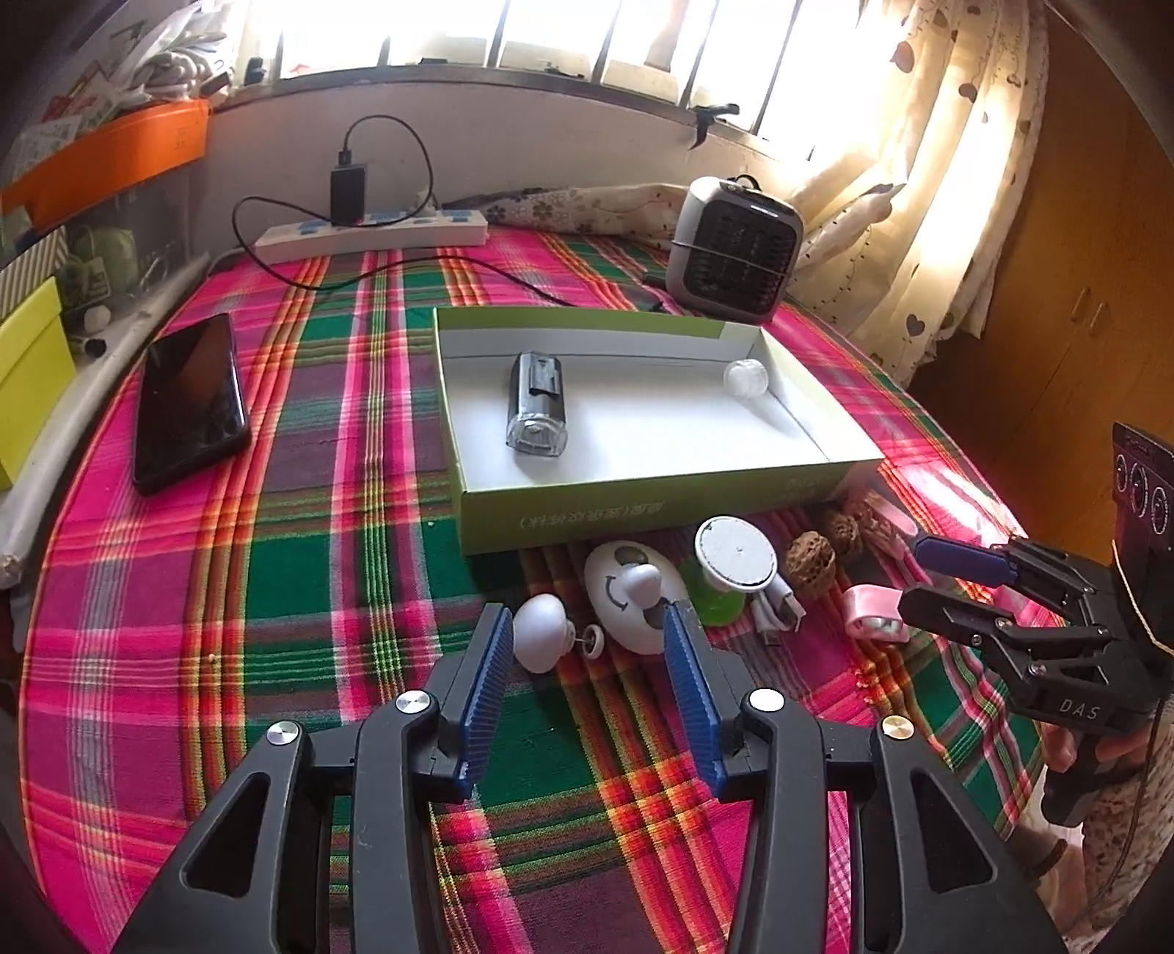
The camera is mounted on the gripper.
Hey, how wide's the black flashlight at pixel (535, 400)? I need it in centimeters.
2.7 cm or so.
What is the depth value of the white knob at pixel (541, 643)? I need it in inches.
It's roughly 5.3 in from the lens.
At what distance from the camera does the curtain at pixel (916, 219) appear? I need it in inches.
About 21.3 in.
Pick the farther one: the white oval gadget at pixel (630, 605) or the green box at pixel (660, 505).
The green box, by depth.
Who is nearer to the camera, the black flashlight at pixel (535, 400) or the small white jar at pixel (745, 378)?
The black flashlight is nearer the lens.
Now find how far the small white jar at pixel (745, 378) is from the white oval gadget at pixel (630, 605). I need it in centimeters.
~19.7 cm
